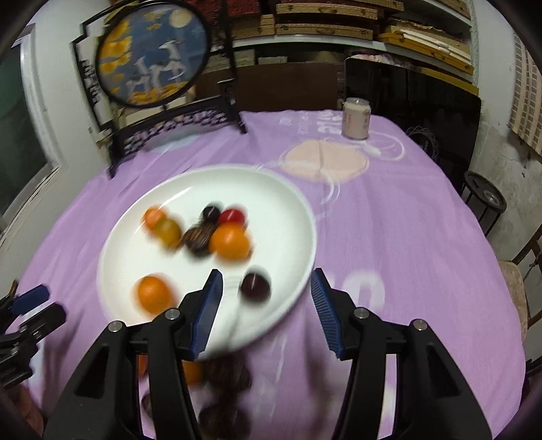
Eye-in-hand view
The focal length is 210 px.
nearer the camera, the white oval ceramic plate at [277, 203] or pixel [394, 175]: white oval ceramic plate at [277, 203]
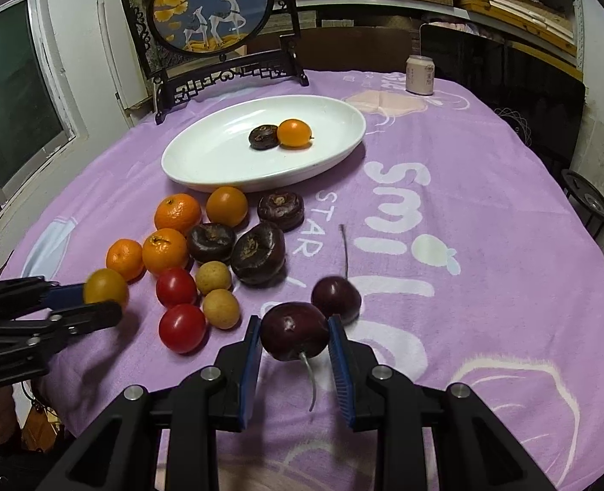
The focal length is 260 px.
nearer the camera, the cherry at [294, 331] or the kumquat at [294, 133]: cherry
